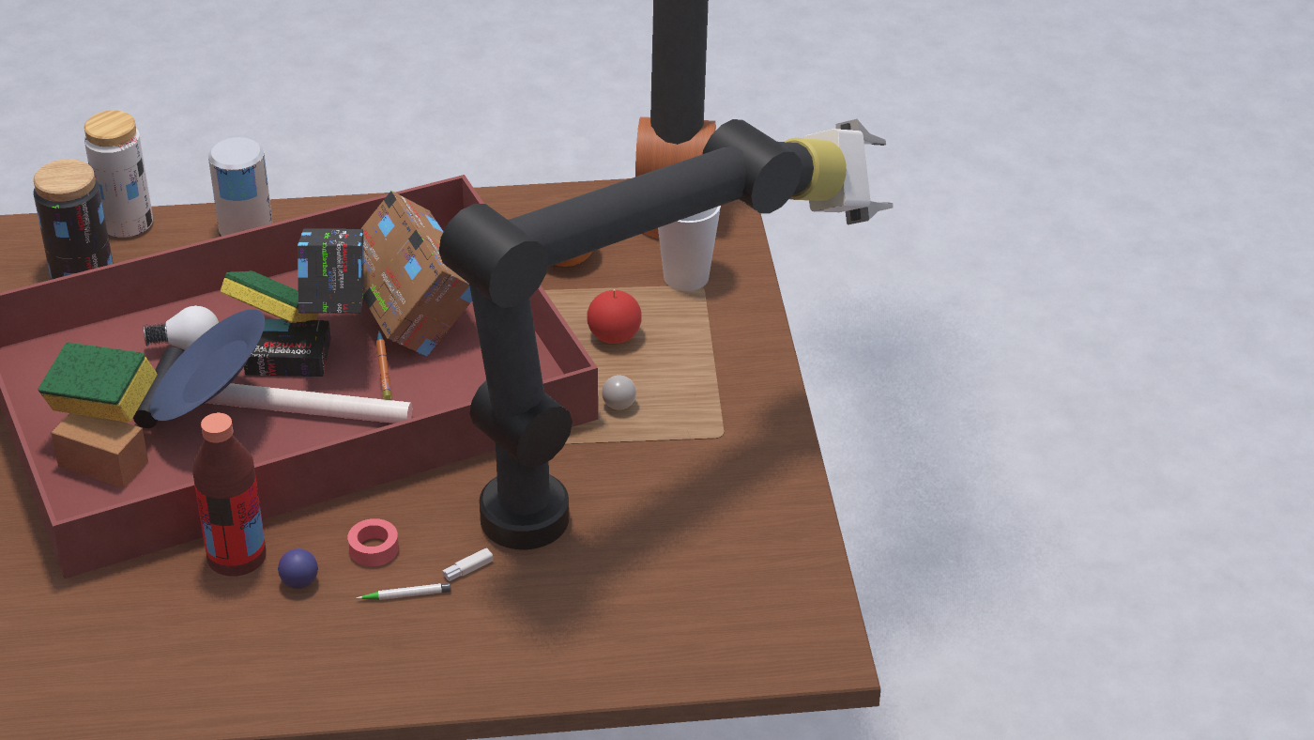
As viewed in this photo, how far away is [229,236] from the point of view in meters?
2.655

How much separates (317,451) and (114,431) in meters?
0.231

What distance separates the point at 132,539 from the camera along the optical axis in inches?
92.05

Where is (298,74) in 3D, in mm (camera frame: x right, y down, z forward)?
(-734, -605, 4645)

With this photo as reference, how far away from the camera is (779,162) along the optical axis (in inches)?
91.31

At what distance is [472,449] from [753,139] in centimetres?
46.3

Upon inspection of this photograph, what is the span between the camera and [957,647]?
135.75 inches

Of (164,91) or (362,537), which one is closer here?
(362,537)

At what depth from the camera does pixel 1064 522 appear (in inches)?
144.07

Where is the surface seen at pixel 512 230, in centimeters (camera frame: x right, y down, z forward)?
(-13.5, -13.1, 213.0)

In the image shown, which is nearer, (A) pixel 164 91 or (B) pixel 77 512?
(B) pixel 77 512

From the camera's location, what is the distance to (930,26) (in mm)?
4812

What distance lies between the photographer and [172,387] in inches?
98.58

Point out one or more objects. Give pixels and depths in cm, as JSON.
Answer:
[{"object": "bottle", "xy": [228, 500], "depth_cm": 226.9}]

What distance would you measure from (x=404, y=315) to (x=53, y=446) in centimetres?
40.9

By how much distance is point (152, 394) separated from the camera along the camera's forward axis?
8.225 ft

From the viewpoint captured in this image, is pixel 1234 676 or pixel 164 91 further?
pixel 164 91

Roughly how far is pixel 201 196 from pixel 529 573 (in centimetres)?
217.3
